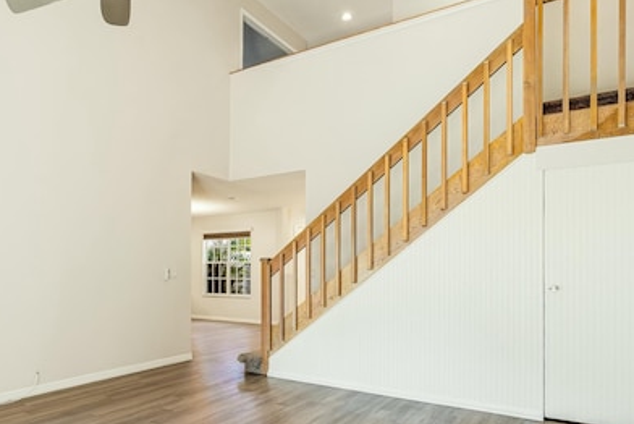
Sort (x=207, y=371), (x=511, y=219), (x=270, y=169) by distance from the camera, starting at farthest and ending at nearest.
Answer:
(x=270, y=169)
(x=207, y=371)
(x=511, y=219)

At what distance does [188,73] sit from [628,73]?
4411 millimetres

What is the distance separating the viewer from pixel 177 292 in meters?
4.91

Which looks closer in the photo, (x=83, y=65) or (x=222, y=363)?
(x=83, y=65)

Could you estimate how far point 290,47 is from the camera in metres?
7.95

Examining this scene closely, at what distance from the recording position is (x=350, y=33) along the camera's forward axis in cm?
845

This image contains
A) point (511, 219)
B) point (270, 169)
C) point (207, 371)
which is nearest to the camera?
point (511, 219)

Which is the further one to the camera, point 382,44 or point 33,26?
point 382,44

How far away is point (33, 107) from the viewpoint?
3699 mm

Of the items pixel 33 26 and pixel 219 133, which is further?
pixel 219 133

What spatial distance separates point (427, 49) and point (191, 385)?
404 centimetres

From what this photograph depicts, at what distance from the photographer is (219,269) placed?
931cm

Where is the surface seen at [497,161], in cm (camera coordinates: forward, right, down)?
(365, 132, -36)

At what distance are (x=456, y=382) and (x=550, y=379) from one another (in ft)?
2.06

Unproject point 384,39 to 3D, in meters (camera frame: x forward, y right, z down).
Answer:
(5.09, 0.65, -1.78)

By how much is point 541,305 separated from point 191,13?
4.85m

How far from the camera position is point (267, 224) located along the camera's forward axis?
870 cm

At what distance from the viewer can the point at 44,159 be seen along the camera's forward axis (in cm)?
374

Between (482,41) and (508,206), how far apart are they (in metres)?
1.90

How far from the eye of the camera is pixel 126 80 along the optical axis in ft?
15.0

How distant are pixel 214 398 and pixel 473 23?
13.8ft

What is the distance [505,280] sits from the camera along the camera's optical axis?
11.5 feet

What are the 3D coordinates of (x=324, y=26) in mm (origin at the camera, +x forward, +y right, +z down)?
(8140, 41, -3116)
